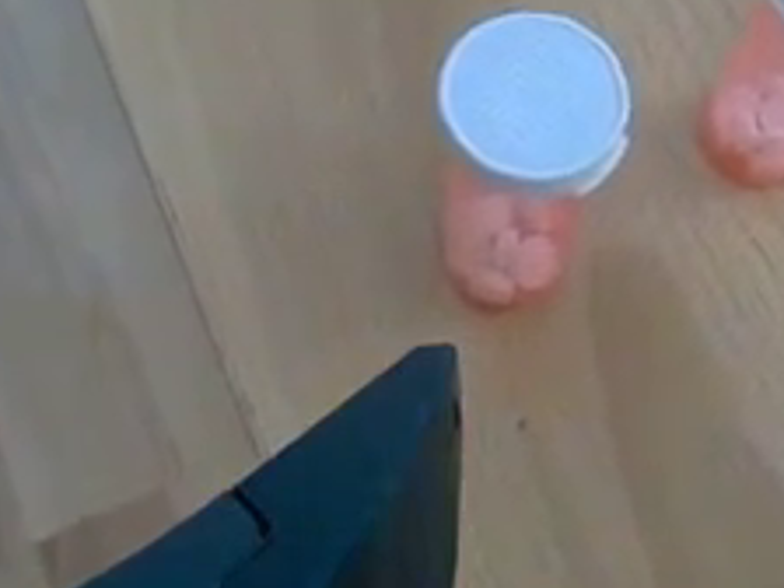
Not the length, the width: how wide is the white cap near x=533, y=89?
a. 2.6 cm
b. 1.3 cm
a
